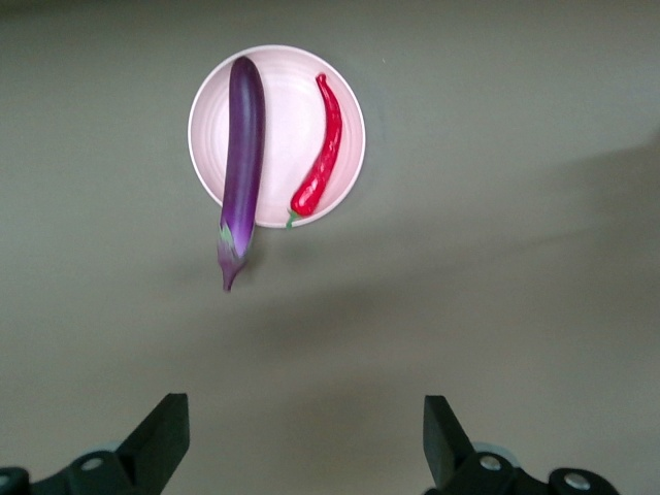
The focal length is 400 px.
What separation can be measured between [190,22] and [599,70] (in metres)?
0.485

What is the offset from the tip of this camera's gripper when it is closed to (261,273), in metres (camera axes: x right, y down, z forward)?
(-0.078, -0.036, 0.327)

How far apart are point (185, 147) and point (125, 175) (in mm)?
77

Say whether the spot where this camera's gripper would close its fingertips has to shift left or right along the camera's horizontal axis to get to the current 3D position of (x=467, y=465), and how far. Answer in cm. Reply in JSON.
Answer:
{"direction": "right", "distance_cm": 4.6}

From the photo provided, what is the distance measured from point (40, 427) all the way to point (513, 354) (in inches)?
24.25

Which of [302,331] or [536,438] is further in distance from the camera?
[536,438]

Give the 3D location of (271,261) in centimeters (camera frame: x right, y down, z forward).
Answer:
(-7.5, 1.1, 49.0)

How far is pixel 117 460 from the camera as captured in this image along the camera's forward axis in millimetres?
106

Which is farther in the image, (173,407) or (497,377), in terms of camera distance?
(497,377)

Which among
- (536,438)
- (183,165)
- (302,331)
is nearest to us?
(183,165)

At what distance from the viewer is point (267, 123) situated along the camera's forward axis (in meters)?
0.463

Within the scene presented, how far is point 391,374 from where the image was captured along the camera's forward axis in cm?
52.1

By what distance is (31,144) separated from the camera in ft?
1.484

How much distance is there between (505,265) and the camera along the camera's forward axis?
508 millimetres

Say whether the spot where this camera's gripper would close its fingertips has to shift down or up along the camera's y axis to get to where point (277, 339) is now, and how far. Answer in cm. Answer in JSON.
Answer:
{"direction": "down", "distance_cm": 4.9}

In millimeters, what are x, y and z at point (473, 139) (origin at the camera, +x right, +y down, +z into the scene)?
(170, -136, 482)

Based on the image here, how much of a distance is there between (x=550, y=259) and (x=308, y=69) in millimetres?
379

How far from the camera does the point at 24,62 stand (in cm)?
43.9

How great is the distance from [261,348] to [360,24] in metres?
0.405

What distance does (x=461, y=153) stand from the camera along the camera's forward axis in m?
0.484

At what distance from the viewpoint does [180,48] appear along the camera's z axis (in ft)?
1.468

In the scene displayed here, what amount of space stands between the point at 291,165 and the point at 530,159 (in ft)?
0.964

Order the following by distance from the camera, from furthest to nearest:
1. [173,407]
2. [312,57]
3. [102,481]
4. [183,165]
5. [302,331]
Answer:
[302,331] > [183,165] > [312,57] > [173,407] > [102,481]

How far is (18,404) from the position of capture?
497 millimetres

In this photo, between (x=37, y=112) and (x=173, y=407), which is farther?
(x=37, y=112)

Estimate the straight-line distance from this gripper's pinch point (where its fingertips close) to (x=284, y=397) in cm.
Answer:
37.8

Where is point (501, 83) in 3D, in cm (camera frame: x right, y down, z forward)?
(20.1, -20.2, 47.4)
